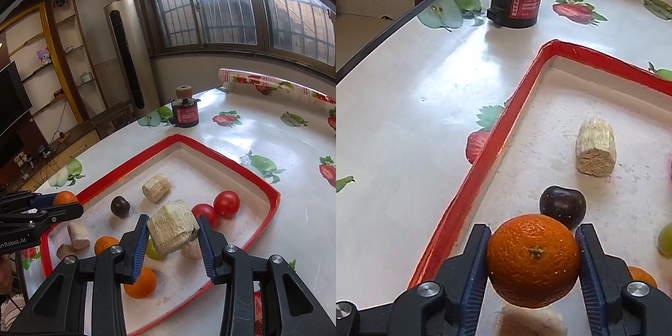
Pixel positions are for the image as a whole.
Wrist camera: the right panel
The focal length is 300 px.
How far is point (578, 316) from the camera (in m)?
0.151
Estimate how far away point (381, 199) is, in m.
0.173
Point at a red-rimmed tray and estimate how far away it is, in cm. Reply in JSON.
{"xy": [518, 89], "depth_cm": 20.8}
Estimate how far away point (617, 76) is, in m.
0.265
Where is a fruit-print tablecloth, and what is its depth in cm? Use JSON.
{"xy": [377, 128], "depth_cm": 20.1}
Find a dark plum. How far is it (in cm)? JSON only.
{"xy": [563, 206], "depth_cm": 16.8}
